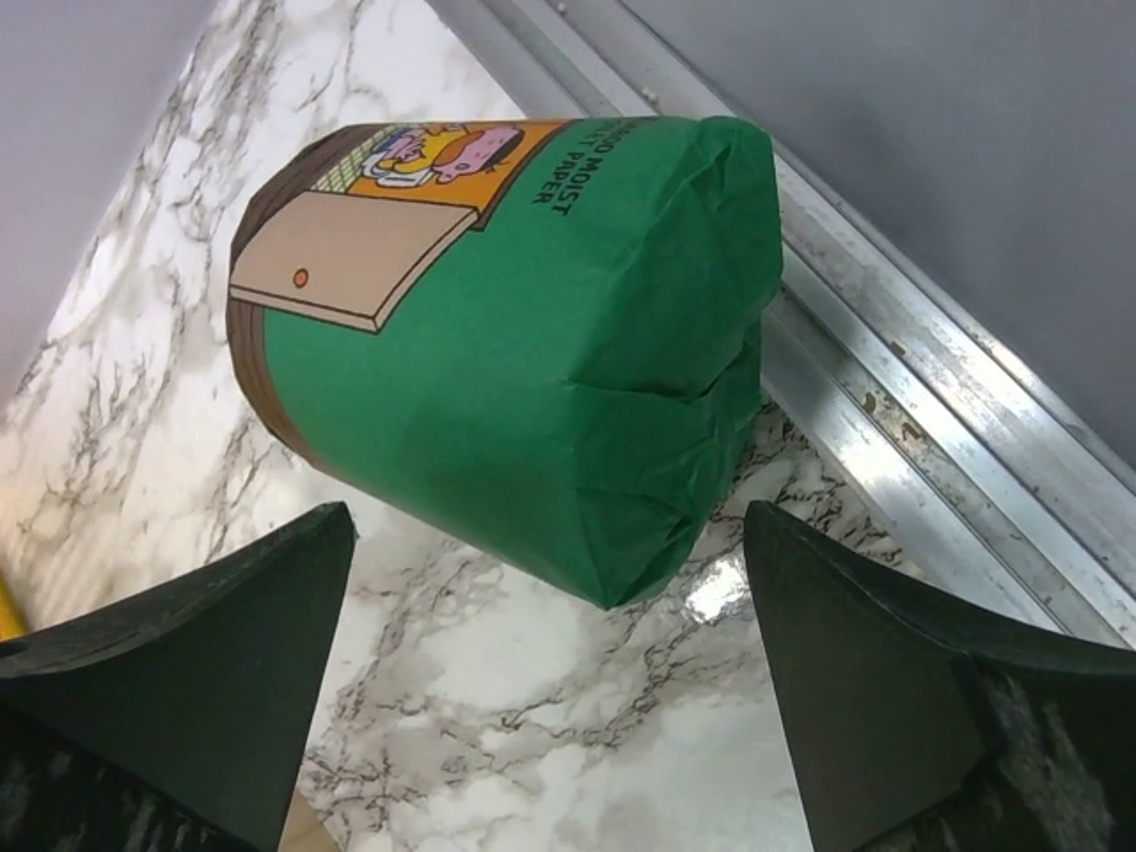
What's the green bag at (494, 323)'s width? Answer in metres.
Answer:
0.136 metres
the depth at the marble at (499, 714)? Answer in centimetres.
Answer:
27.2 centimetres
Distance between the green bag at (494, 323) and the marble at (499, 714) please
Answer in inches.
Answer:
7.5 inches
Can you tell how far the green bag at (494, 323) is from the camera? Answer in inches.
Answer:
5.4 inches
